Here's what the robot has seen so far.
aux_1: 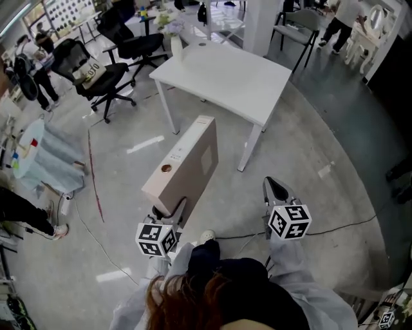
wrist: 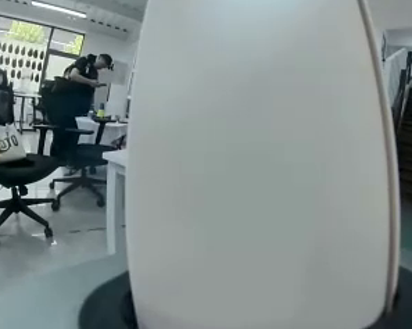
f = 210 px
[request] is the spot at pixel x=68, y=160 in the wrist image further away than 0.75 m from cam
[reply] Yes
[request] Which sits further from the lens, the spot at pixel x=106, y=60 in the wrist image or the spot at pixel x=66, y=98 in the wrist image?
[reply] The spot at pixel x=106, y=60 in the wrist image
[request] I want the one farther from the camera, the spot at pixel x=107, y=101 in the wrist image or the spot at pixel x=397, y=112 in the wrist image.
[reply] The spot at pixel x=107, y=101 in the wrist image
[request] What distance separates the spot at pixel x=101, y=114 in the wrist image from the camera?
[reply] 2.44 m
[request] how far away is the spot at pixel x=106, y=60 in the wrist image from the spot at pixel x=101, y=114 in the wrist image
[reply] 0.79 m
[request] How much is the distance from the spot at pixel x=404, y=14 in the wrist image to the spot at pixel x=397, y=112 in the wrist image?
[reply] 4.47 m
